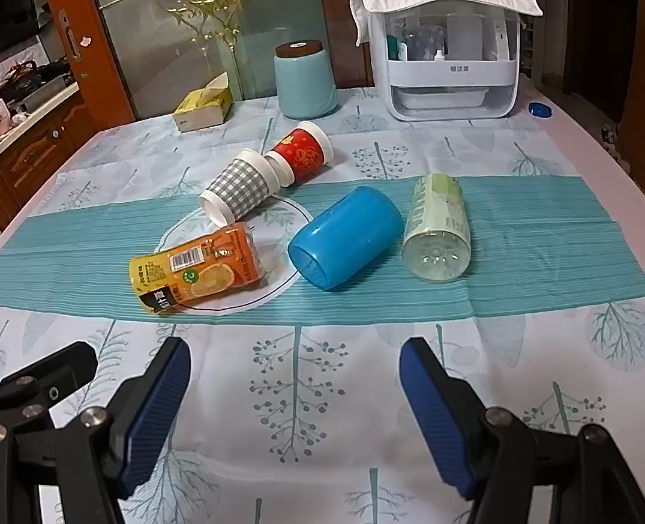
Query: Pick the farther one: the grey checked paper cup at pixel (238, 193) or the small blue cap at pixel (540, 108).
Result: The small blue cap, it's more distant.
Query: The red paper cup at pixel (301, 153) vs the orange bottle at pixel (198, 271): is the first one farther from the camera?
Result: yes
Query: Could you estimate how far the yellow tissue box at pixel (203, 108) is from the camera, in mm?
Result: Close to 666 millimeters.
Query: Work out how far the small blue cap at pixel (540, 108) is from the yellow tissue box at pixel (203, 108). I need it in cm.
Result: Straight line: 68.6 centimeters.
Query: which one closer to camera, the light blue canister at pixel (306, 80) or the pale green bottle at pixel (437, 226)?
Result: The pale green bottle, I think.
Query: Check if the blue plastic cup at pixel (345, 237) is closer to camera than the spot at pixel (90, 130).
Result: yes
